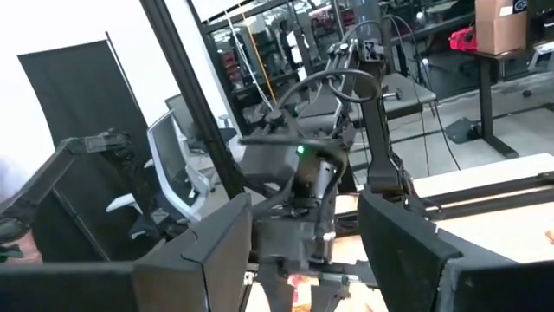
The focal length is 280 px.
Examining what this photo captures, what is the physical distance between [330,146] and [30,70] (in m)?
2.19

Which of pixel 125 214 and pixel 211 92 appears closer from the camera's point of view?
pixel 125 214

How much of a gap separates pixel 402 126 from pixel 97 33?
3031 millimetres

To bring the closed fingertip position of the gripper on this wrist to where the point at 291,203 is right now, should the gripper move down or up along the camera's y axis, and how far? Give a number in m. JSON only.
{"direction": "down", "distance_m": 0.029}

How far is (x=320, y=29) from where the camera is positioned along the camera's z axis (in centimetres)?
328.2

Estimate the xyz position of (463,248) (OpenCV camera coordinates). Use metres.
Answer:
(0.041, 0.021, 0.063)

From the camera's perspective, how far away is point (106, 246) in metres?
2.08

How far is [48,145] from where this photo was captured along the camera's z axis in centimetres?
172.6

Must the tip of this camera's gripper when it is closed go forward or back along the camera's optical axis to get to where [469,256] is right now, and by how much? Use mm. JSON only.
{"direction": "back", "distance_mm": 50}

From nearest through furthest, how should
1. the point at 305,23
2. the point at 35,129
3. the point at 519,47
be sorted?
the point at 35,129 < the point at 519,47 < the point at 305,23

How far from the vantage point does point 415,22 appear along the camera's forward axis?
3240 millimetres

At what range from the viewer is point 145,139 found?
2.34 meters

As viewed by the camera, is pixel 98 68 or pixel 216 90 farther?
pixel 216 90

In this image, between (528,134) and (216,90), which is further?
(216,90)

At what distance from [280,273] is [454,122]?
2944 millimetres

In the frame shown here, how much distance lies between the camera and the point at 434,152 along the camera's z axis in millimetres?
2487

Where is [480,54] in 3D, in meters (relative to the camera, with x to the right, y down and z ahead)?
(1.490, -0.764, 2.087)

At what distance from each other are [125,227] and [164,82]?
1.30 meters

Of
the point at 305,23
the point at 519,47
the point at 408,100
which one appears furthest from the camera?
the point at 305,23

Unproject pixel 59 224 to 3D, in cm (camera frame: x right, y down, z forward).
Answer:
(-145.5, 44.3, 180.8)

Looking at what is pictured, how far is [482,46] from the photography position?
207.4 cm

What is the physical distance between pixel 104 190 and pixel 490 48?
2998mm

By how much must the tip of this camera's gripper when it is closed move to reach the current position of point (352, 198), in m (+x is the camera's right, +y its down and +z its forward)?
(0.196, 0.105, 0.716)

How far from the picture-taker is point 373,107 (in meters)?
0.56

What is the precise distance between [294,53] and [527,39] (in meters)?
1.58

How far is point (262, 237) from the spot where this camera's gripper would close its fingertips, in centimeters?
16.3

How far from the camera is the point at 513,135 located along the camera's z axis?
2.33 meters
